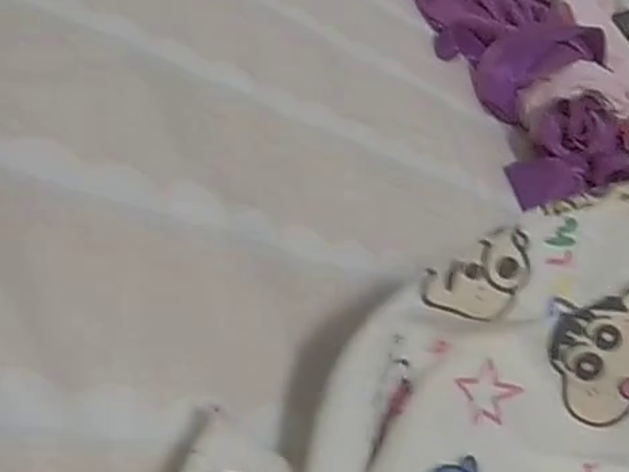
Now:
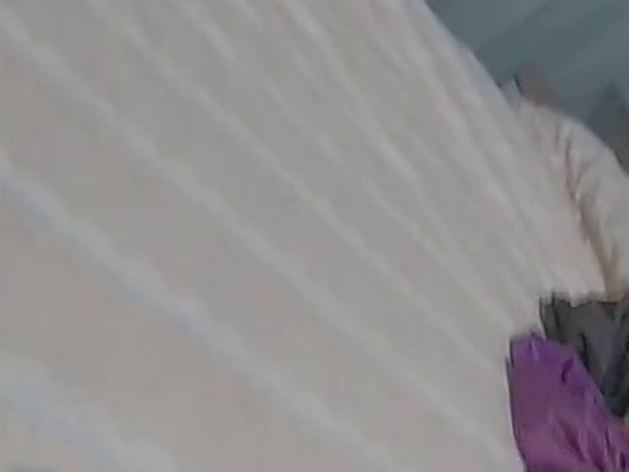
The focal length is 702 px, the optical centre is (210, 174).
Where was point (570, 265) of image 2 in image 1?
out of view
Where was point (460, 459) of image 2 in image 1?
[356, 12]
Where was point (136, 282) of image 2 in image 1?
out of view
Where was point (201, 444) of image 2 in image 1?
out of view
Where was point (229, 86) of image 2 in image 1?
out of view
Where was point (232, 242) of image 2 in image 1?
out of view
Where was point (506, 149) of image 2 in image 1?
out of view
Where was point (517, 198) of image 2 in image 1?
out of view
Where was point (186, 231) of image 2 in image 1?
out of view
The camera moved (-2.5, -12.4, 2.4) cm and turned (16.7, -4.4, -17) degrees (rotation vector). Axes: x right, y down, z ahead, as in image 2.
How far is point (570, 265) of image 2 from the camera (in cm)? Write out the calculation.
Match in image 1: out of view, so can't triangulate
Depth by eye ≈ 89.0 cm
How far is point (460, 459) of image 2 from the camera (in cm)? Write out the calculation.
Match in image 1: (356, 12)
Lens distortion: too large to triangulate
Depth by eye ≈ 42.3 cm
